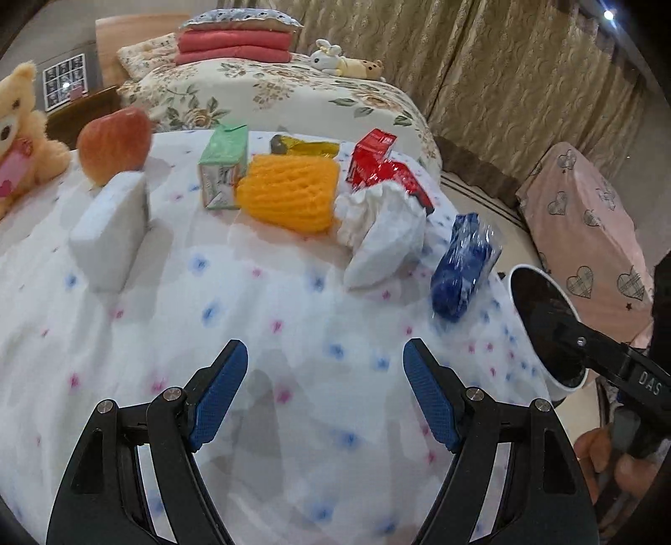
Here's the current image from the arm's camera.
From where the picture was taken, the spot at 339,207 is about 15 centimetres away.
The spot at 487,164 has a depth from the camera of 159 centimetres.
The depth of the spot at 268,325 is 15 centimetres.
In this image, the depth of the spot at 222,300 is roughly 15 centimetres.
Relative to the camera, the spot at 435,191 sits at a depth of 31 centimetres.
